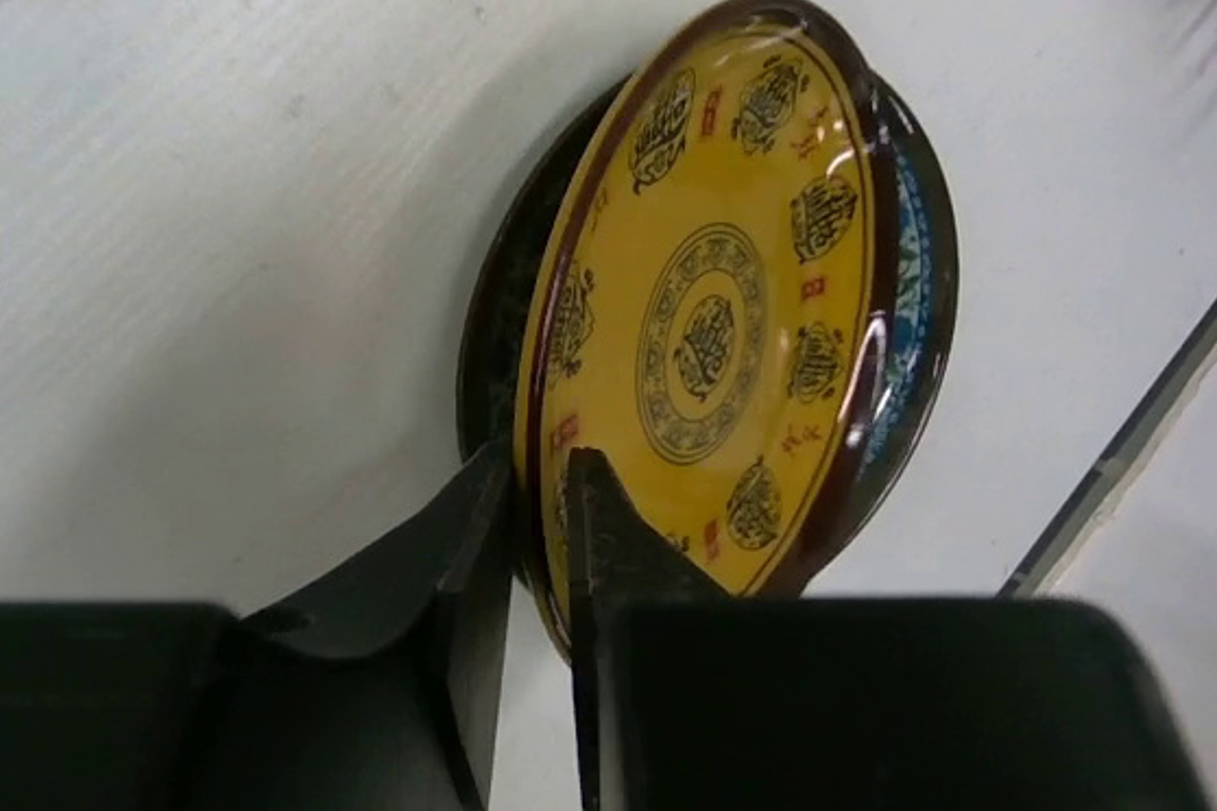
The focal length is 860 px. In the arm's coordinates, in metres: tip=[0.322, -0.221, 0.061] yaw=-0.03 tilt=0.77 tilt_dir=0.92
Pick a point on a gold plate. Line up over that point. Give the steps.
Gold plate: at (712, 306)
Spot straight below the gripper: (462, 407)
Gap right in the picture ≈ 0.061 m
Gap up in the picture ≈ 0.016 m
Picture right, in the arm's axes = (cos(yaw), sin(yaw)) = (cos(-0.03), sin(-0.03)) = (1.000, -0.030)
Picture up, in the arm's axes = (-sin(yaw), cos(yaw)) = (0.030, 1.000)
Move = gap right * picture right + gap up * picture up = 0.061 * (1.000, -0.030) + 0.016 * (0.030, 1.000) = (0.061, 0.014) m
New position = tip + move = (0.322, -0.221) + (0.061, 0.014) = (0.383, -0.207) m
Distance to move = sqrt(0.061^2 + 0.014^2) = 0.063 m
Lined up before the move (within 0.02 m)? 0.063 >= 0.02, so no
